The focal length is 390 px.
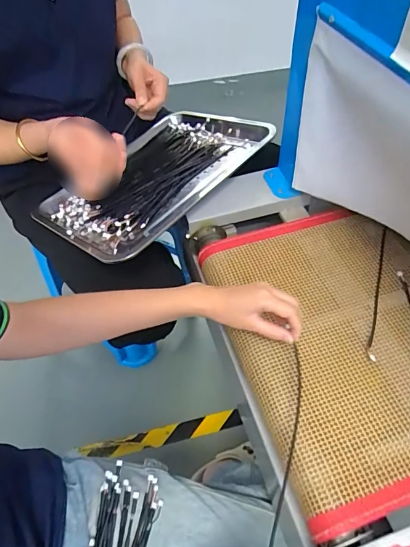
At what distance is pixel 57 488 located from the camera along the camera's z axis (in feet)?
1.486

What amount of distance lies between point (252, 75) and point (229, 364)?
5.073 feet

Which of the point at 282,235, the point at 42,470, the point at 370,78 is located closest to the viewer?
the point at 370,78

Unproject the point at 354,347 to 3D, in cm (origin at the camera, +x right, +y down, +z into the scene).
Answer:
(18.6, 9.2, 48.6)

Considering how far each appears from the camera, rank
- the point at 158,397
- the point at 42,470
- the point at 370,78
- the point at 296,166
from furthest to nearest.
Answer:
the point at 158,397
the point at 296,166
the point at 42,470
the point at 370,78

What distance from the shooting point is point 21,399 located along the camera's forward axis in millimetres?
1096

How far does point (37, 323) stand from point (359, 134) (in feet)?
1.541

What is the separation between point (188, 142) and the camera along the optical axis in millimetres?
749

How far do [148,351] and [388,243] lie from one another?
74.7cm

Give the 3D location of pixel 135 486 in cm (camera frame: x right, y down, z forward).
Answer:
(-8.5, 25.9, 48.3)

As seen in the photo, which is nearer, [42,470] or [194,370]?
[42,470]

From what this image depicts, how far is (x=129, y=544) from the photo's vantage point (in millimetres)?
441

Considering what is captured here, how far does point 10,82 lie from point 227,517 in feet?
2.443

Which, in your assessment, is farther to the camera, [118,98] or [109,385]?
[109,385]

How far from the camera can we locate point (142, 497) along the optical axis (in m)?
0.471

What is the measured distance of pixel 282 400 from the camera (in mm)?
476

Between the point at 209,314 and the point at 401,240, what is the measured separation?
0.294 m

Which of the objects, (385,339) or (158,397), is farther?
(158,397)

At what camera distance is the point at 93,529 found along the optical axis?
43.7cm

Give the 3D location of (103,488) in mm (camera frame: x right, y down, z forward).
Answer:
(-118, 251, 465)

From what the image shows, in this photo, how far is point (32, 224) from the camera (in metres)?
0.742

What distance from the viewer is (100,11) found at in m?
0.715

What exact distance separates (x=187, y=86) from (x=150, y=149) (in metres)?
1.437
